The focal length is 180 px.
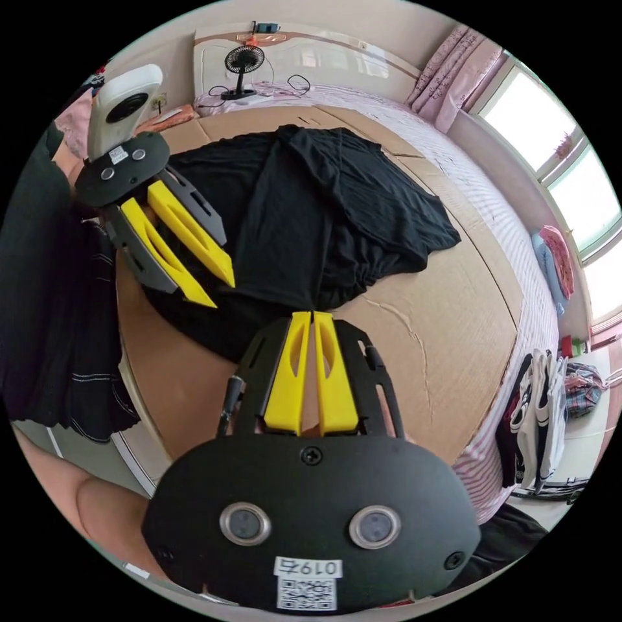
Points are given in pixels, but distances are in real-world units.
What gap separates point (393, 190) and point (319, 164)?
197 mm

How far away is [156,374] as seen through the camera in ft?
0.612

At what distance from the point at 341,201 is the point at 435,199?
0.350 metres

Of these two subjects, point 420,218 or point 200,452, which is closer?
point 200,452

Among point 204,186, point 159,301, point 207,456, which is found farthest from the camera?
point 204,186

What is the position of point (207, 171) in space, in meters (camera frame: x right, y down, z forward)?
(-0.225, -0.305, 0.276)

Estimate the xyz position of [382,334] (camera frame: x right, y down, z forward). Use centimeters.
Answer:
(10.2, 2.8, 25.7)

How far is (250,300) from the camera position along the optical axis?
0.217m

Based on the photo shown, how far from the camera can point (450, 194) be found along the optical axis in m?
0.478

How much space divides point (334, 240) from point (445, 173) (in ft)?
3.110

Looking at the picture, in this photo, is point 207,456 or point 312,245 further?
point 312,245

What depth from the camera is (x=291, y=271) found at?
0.236 meters

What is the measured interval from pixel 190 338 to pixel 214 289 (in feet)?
0.240

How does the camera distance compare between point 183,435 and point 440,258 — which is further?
point 440,258

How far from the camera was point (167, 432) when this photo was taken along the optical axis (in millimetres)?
169

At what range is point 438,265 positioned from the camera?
13.08 inches

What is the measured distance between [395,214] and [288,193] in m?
0.223

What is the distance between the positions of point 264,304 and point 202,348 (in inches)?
4.01

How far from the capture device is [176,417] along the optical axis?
0.583ft

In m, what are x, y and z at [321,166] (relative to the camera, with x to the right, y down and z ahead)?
(0.016, -0.307, 0.306)

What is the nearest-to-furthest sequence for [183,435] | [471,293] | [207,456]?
1. [207,456]
2. [183,435]
3. [471,293]

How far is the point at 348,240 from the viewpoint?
277 millimetres

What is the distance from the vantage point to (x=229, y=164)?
0.941 ft
